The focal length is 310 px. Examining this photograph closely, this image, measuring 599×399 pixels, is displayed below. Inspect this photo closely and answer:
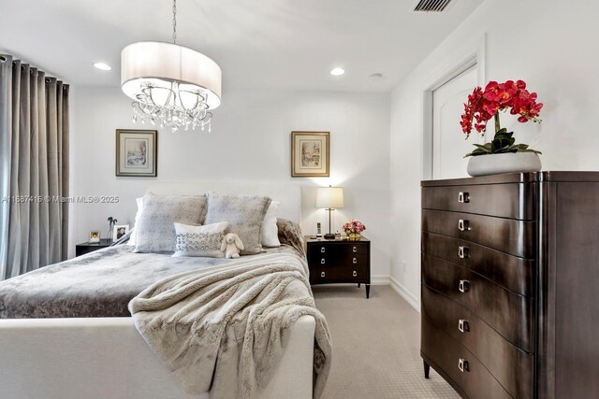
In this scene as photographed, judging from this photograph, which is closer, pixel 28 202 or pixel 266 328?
pixel 266 328

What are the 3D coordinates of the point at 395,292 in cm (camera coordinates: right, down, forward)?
(113, 110, 359)

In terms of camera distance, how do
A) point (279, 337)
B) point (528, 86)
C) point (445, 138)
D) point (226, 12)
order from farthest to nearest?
point (445, 138)
point (226, 12)
point (528, 86)
point (279, 337)

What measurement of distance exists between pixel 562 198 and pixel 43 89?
4.29 m

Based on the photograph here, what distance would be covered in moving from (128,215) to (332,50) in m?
2.97

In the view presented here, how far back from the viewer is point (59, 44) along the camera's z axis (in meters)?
2.64

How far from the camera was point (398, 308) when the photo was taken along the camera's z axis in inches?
122

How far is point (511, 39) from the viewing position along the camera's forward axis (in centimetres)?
186

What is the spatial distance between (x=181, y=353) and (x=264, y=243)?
5.05ft

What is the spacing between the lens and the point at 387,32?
95.7 inches

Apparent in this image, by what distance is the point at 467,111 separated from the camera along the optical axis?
1568 millimetres

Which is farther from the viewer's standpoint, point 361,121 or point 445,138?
point 361,121

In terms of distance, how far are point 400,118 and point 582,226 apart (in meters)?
2.76

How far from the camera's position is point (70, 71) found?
3227 mm

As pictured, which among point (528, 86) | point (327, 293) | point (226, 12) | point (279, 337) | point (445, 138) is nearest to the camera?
point (279, 337)

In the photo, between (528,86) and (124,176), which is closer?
(528,86)

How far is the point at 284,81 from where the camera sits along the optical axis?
11.5ft

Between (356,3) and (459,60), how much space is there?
0.95m

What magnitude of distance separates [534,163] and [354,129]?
2.67m

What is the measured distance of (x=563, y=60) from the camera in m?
1.50

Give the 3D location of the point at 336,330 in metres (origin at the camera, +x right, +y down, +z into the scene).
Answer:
(0.31, 1.12, 2.60)

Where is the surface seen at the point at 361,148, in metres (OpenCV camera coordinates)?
(0.79, -0.65, 3.89)

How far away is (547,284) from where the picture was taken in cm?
105
